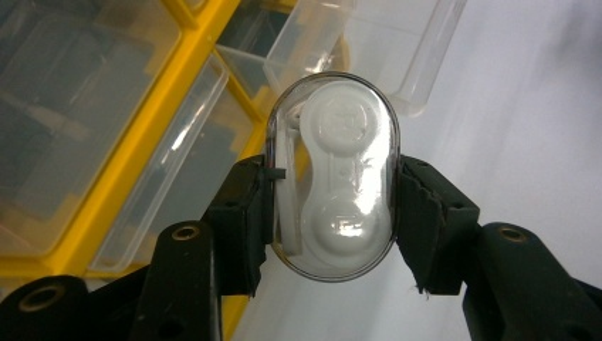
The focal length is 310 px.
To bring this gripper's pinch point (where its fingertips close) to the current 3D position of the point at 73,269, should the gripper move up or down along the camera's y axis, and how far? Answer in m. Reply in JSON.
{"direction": "down", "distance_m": 0.033}

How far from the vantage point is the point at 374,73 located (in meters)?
0.365

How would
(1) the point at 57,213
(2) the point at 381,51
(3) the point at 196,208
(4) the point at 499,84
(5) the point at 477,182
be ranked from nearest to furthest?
(1) the point at 57,213, (3) the point at 196,208, (5) the point at 477,182, (4) the point at 499,84, (2) the point at 381,51

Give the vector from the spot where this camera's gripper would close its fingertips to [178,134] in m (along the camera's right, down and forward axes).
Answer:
(-0.070, -0.025, 0.037)

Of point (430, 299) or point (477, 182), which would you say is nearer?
point (430, 299)

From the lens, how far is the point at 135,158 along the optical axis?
0.134 m

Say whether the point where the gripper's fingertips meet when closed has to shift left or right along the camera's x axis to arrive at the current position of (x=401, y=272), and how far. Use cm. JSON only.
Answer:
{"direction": "right", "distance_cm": 8.5}

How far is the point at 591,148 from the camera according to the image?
0.293m

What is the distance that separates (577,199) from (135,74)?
1.200 feet

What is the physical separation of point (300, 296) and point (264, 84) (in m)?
0.209

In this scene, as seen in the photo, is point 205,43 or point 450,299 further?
point 450,299

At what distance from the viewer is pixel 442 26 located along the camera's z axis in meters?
0.149

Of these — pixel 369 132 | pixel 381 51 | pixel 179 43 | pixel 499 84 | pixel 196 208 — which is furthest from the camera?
pixel 381 51

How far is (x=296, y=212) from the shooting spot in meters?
0.083

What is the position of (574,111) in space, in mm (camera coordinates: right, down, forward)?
(274, -60, 307)

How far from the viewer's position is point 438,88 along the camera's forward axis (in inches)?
13.48

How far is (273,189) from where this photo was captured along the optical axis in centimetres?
8.5

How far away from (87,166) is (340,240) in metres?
0.117

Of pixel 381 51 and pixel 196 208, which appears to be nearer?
pixel 196 208

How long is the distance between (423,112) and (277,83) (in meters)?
0.220

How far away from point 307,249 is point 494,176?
29.0cm

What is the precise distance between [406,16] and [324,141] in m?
0.373

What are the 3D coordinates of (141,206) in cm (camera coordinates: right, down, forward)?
(-7.5, 1.7, 14.4)

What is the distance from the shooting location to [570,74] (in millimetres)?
319

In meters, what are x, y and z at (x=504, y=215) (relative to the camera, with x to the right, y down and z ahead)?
(0.192, 0.042, 0.289)

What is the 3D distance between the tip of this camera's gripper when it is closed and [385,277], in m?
0.213

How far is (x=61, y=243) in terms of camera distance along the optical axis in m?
0.125
